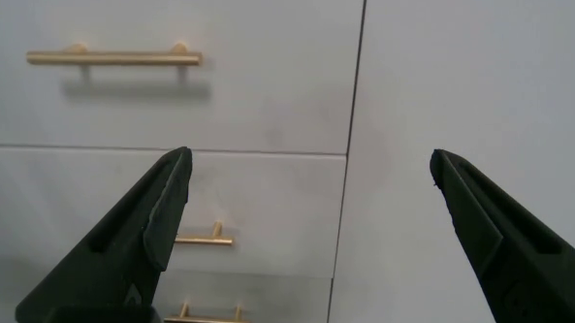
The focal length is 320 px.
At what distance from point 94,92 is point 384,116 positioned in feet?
0.944

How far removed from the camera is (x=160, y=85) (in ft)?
1.003

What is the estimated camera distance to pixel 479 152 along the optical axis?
1.115ft

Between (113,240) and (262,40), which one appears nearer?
(113,240)

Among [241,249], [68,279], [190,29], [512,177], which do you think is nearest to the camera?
[68,279]

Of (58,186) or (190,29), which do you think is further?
(58,186)

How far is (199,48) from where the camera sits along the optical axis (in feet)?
0.916

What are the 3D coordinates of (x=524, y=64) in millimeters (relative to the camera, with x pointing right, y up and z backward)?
(208, 85, -275)

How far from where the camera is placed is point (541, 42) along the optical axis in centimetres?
26.2

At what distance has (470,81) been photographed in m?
0.288

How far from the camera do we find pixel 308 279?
518 millimetres

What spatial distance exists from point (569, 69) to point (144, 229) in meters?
0.358

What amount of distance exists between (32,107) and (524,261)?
417 mm

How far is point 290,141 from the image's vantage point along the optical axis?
1.117ft

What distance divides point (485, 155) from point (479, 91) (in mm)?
85

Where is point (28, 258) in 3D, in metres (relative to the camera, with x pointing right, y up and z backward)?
(-0.440, -0.165, -0.539)

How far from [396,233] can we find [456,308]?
0.916 ft

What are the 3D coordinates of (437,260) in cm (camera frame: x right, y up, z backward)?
(22.6, -14.9, -47.2)

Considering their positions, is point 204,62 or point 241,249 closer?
point 204,62

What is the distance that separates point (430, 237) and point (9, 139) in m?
0.533

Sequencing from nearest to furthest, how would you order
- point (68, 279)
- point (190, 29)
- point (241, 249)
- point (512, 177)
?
point (68, 279), point (190, 29), point (512, 177), point (241, 249)

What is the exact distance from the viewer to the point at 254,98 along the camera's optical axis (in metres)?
0.310

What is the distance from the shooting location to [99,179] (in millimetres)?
393
